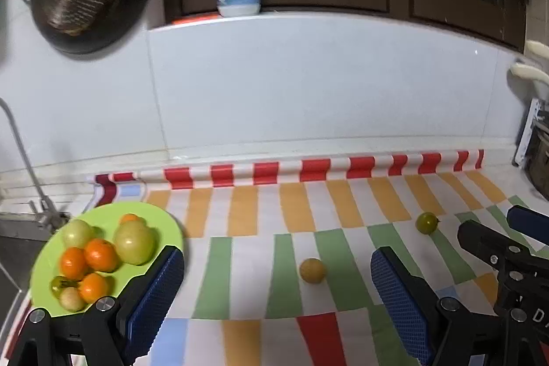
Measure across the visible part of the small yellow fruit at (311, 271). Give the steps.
Real size ≈ 2.7 cm
Edge pixels: (299, 271), (326, 271)
Size in the image = 326 − 299 = 27 px
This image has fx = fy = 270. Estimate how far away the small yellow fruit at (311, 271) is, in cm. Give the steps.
Depth = focal length × real size / size in the image = 270 × 2.7 / 27 = 27.0 cm
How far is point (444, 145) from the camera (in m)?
0.424
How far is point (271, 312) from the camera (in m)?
0.234
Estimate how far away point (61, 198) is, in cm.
39.6
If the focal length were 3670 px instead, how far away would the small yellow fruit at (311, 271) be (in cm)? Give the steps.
Depth = focal length × real size / size in the image = 3670 × 2.7 / 27 = 367.0 cm
